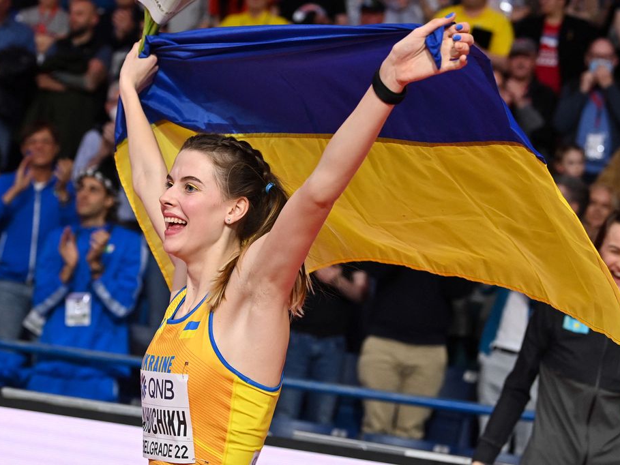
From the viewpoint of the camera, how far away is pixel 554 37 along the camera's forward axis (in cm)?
1500

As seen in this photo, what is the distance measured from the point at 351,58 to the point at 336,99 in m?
0.32

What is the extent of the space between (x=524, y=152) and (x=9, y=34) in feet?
37.8

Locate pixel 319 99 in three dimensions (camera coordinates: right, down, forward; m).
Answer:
(0.03, -0.46, 6.46)

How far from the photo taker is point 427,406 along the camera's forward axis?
33.6 ft

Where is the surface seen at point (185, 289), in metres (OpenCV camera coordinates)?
(-0.38, 0.17, 5.67)

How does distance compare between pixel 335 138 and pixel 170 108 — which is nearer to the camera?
pixel 335 138

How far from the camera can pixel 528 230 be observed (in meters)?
5.88

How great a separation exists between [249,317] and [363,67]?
4.49 ft

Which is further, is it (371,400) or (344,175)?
(371,400)

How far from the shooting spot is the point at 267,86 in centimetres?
660

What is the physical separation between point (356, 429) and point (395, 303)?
50.1 inches

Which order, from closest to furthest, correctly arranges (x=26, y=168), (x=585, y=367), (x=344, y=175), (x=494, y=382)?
(x=344, y=175)
(x=585, y=367)
(x=494, y=382)
(x=26, y=168)

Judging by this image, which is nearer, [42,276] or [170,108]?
[170,108]

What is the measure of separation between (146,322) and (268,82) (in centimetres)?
717

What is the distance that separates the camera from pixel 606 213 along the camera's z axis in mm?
11805

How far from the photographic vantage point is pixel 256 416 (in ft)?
16.5

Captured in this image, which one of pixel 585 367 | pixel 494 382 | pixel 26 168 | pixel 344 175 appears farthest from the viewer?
pixel 26 168

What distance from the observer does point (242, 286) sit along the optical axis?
16.3 feet

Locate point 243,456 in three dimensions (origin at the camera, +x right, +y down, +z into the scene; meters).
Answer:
(-0.18, 0.61, 5.04)

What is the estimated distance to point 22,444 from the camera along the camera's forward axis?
23.4ft

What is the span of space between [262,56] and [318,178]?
2.12 metres

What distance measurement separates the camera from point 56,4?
17.8 meters
